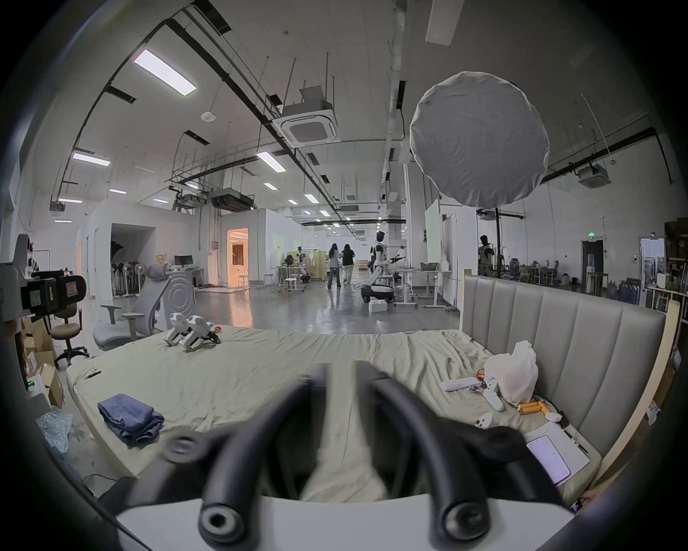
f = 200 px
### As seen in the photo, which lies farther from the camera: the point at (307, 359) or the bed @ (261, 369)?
point at (307, 359)

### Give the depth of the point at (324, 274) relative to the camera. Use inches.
299.4

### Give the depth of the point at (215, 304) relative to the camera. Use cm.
424.9

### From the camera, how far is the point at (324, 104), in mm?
2553

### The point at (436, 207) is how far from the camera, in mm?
3745

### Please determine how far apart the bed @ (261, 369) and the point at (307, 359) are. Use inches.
8.4

